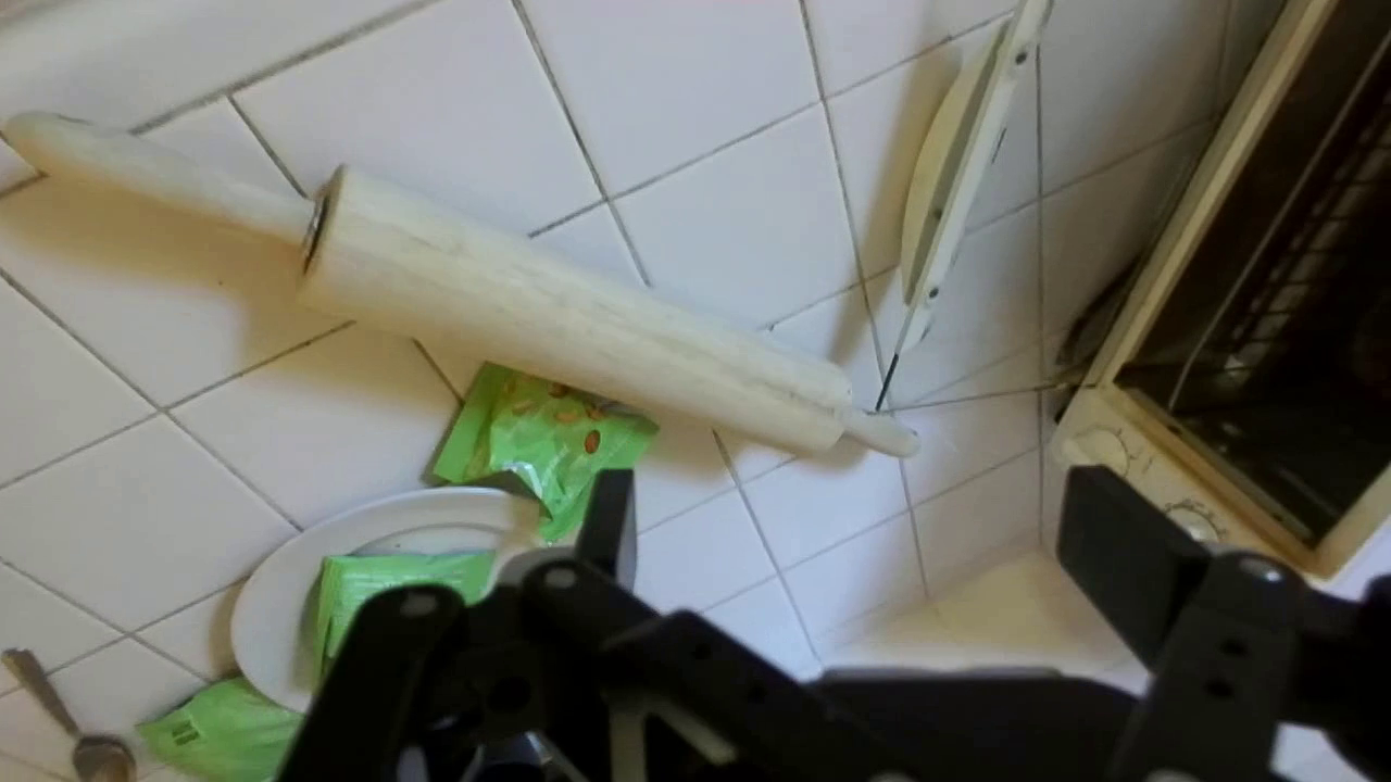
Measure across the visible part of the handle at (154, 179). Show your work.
True size: about 1.9 cm
Endpoints: (149, 199), (164, 148)
Size in the image = sqrt((164 - 149)^2 + (199 - 148)^2) = 53 px
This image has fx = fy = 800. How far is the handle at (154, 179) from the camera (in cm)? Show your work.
Depth = focal length * true size / size in the image = 800 * 1.9 / 53 = 28.7 cm
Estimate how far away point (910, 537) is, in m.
0.639
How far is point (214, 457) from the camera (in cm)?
38.9
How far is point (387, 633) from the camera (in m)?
0.102
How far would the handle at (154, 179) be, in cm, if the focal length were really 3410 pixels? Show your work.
Depth = focal length * true size / size in the image = 3410 * 1.9 / 53 = 122.2 cm
